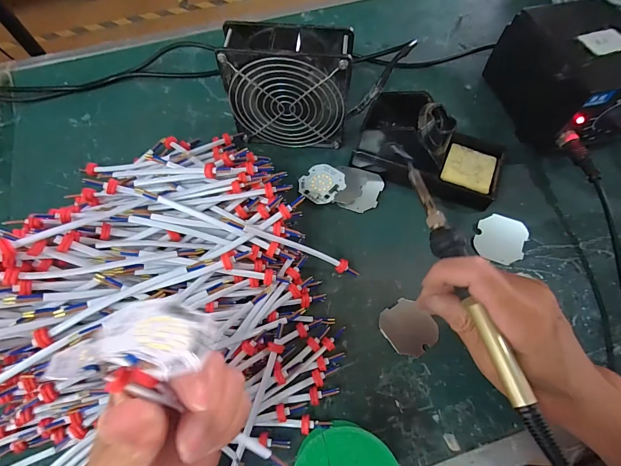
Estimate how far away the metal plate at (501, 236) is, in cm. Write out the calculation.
Opposite edges: (472, 239), (524, 255)
True span ≈ 5.4 cm
Apparent span = √((524 - 472)² + (255 - 239)²) = 54 px
Focal length ≈ 330 px
Depth = focal length · true span / apparent span = 330 · 5.4 / 54 = 33.0 cm
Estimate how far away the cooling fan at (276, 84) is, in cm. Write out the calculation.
Opposite edges: (218, 71), (351, 71)
True span ≈ 13.6 cm
Apparent span = 351 - 218 = 133 px
Depth = focal length · true span / apparent span = 330 · 13.6 / 133 = 33.7 cm
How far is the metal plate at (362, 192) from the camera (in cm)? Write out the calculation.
Opposite edges: (337, 166), (374, 208)
True span ≈ 6.0 cm
Apparent span = √((374 - 337)² + (208 - 166)²) = 56 px
Depth = focal length · true span / apparent span = 330 · 6.0 / 56 = 35.4 cm
